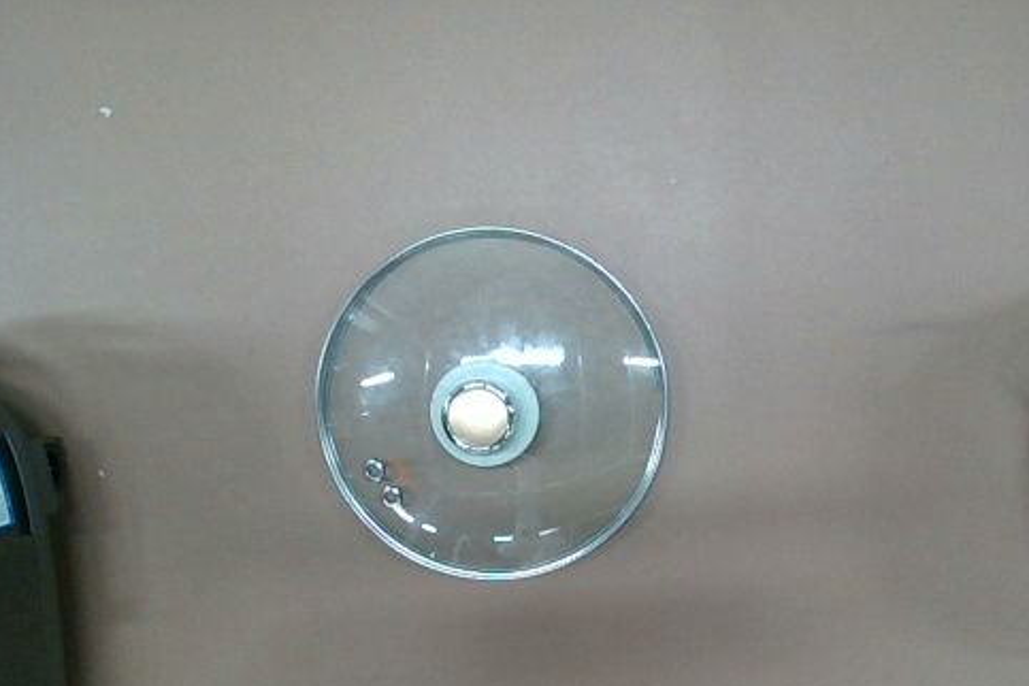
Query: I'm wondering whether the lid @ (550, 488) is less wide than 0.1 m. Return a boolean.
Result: False
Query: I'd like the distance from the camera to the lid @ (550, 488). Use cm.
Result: 57.2 cm
